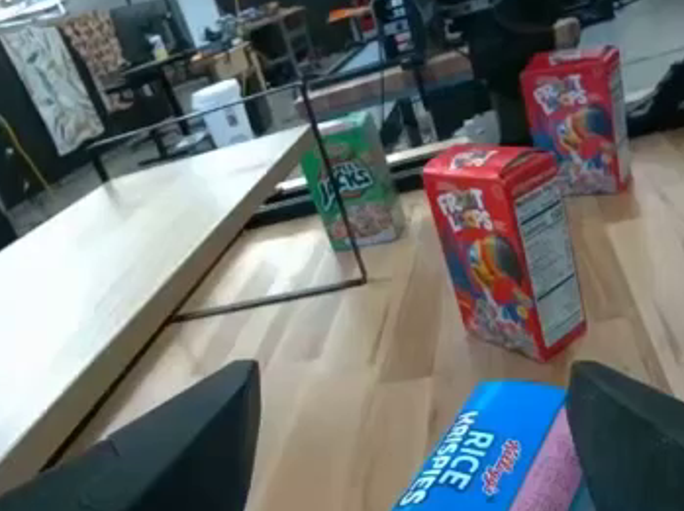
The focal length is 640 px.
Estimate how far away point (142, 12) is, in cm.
434.6
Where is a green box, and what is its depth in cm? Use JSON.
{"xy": [349, 136], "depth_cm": 58.5}
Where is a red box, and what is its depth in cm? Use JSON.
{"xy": [492, 185], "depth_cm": 34.2}
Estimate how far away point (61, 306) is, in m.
0.29
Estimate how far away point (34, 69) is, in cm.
341.6
